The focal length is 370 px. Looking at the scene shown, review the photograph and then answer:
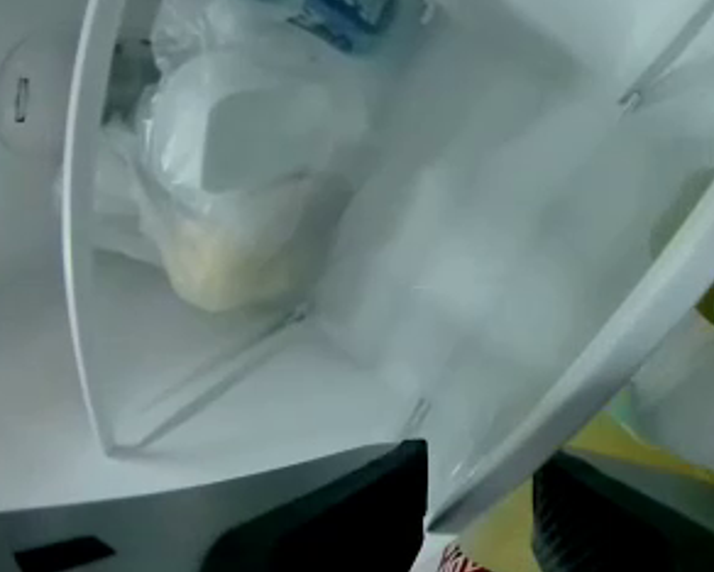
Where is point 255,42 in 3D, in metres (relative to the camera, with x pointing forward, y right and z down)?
(0.196, -0.066, -0.137)

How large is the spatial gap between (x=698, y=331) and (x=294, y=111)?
1.255ft

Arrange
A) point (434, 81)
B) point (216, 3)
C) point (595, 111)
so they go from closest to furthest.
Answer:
point (216, 3) < point (595, 111) < point (434, 81)

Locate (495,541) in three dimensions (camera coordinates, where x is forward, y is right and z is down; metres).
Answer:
(0.148, 0.056, 0.122)

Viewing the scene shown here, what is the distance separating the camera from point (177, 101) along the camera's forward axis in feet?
0.650

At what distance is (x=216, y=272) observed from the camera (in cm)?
31.0

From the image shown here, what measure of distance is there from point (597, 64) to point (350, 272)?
1.084 ft

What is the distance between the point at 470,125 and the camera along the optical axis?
31.5 centimetres

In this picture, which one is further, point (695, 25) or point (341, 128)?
point (341, 128)

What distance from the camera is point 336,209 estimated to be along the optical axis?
1.326ft

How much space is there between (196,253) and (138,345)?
152 mm

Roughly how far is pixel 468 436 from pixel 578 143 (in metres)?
0.353

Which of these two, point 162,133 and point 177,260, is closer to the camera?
point 162,133

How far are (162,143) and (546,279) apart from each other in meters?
0.327

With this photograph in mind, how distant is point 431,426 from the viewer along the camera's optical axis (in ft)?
1.377

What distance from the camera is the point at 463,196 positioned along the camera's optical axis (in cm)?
34.1

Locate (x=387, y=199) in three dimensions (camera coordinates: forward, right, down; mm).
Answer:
(385, 30, -91)

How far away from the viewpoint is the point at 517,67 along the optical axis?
10.79 inches

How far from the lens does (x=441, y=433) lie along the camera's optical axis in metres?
0.415

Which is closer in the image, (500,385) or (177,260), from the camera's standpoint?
(177,260)

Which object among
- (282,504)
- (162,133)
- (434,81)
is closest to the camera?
(282,504)

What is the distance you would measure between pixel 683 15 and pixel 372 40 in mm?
242

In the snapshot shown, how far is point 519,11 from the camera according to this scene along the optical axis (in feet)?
0.643
